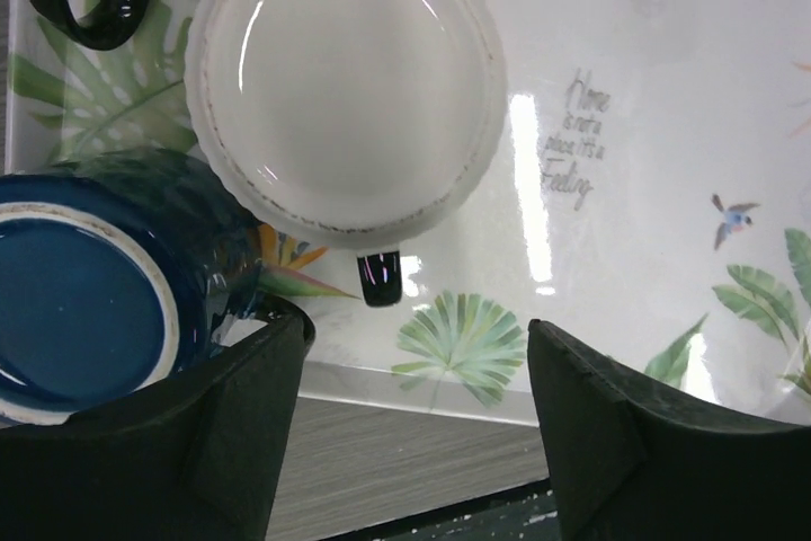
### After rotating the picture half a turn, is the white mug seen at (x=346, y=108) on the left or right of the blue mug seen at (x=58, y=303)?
left

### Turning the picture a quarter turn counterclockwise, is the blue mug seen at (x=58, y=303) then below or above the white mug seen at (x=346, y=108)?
below

